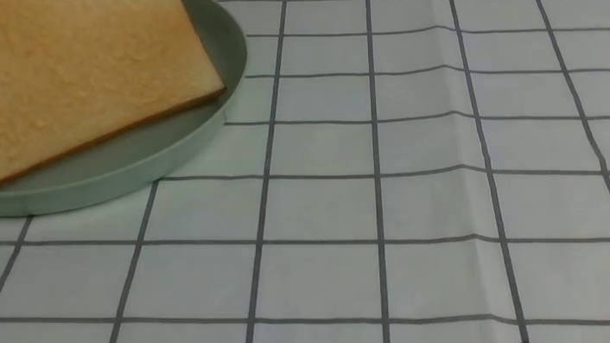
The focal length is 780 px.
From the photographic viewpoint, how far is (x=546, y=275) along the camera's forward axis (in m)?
0.282

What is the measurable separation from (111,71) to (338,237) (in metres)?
0.124

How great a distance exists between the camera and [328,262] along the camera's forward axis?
292mm

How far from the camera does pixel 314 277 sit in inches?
11.27

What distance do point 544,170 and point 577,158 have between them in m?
0.016

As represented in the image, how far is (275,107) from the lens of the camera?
14.56 inches

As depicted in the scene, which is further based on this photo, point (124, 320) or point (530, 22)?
point (530, 22)

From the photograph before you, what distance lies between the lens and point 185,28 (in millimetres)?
358

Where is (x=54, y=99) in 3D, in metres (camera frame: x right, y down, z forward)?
(-0.105, -0.030, 0.332)

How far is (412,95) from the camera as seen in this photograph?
372 mm

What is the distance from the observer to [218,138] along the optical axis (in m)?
0.354

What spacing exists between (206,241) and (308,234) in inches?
1.57

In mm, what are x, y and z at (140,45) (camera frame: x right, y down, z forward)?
(-72, -55, 348)

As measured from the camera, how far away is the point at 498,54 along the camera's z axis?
39.5 centimetres

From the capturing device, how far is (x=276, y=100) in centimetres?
37.5

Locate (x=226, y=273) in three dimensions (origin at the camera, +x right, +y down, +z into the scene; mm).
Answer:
(-29, 38, 290)

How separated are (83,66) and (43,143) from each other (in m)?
0.038

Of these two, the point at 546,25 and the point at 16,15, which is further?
the point at 546,25

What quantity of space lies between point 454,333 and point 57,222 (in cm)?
16.3

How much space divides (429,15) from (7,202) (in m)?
0.238

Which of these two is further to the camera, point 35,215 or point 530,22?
point 530,22
